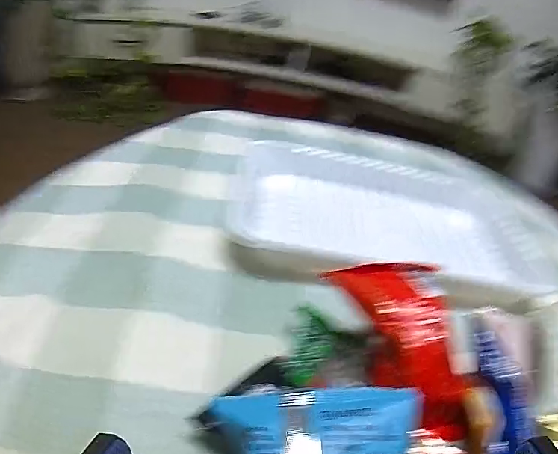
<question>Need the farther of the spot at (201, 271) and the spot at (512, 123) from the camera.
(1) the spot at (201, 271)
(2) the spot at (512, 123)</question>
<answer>(2)</answer>
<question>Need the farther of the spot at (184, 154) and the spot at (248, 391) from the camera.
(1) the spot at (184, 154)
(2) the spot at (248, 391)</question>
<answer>(1)</answer>
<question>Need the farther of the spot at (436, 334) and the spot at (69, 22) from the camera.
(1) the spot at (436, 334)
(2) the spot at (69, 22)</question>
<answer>(2)</answer>
